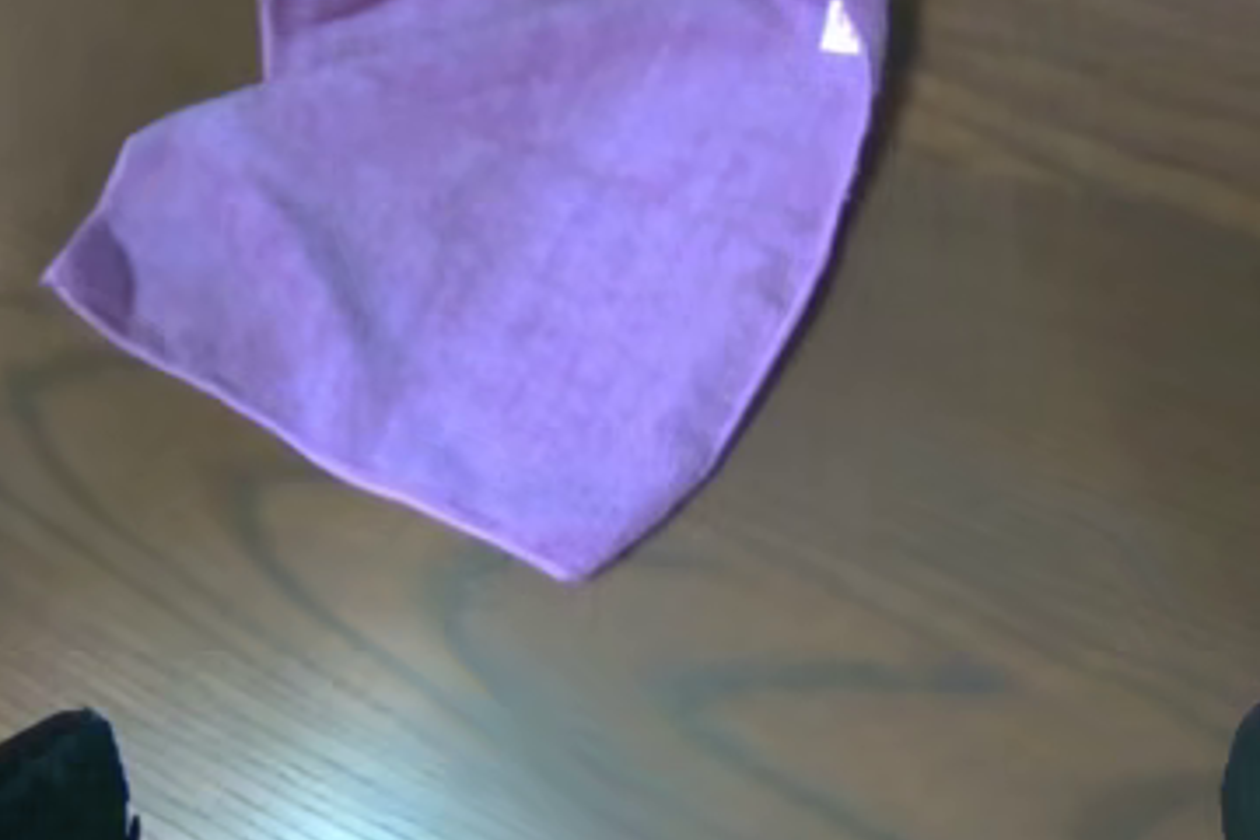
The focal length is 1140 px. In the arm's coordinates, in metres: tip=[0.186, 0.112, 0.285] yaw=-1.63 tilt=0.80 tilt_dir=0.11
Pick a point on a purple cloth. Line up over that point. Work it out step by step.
Purple cloth: pixel (463, 246)
Going straight down, the gripper lands at: (819, 805)
Offset right in the image ≈ -0.133 m
Offset up in the image ≈ 0.211 m
Image right, in the arm's axes = (cos(yaw), sin(yaw)) = (cos(-1.63), sin(-1.63)) = (-0.059, -0.998)
Image up, in the arm's axes = (-sin(yaw), cos(yaw)) = (0.998, -0.059)
Move = offset right · image right + offset up · image up = -0.133 · (-0.059, -0.998) + 0.211 · (0.998, -0.059) = (0.218, 0.120) m
New position = tip + move = (0.186, 0.112) + (0.218, 0.120) = (0.404, 0.232) m
Distance to move = √(0.218² + 0.120²) = 0.249 m
Lined up before moving (within 0.02 m)? 0.249 ≥ 0.02, so no
